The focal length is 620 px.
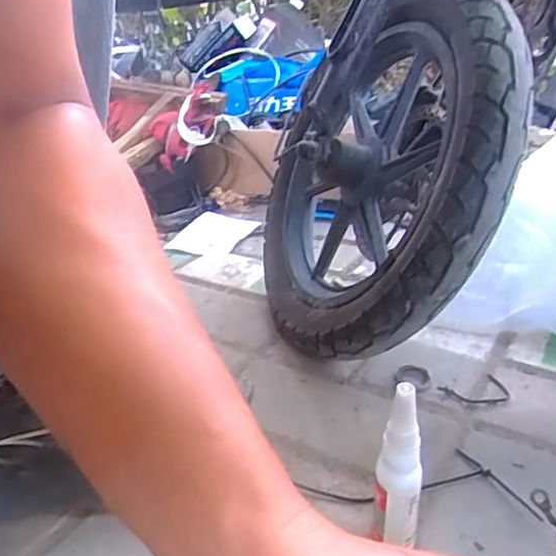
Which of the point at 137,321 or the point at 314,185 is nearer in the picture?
the point at 137,321

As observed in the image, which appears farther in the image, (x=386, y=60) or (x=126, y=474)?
(x=386, y=60)

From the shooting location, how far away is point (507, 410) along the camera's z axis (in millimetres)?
512

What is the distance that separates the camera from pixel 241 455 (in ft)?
0.635

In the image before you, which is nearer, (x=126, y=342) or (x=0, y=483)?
(x=126, y=342)

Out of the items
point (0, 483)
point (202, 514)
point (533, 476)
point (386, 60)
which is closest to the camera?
point (202, 514)

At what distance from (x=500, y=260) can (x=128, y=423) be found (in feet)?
1.778

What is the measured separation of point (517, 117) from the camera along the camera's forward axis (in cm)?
43.6

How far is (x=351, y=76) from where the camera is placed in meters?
0.558

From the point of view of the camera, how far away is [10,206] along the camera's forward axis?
0.766 ft

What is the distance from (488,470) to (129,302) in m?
0.327

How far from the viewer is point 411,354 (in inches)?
22.92

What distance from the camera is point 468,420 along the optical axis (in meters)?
0.504

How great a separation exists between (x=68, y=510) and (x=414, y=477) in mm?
237

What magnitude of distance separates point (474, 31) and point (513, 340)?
0.940ft

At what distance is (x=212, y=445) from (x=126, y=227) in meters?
0.099

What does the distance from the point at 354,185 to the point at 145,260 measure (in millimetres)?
367

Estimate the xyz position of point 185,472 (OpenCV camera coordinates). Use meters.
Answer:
(-0.029, 0.061, 0.192)

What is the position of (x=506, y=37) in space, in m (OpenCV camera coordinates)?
(0.164, -0.174, 0.457)

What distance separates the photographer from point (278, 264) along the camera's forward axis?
0.667 meters

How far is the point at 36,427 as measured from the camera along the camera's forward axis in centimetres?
37.9

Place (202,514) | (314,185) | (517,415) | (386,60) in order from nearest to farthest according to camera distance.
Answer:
(202,514)
(517,415)
(386,60)
(314,185)

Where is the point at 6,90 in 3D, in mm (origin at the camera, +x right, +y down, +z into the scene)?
(-107, -74, 240)
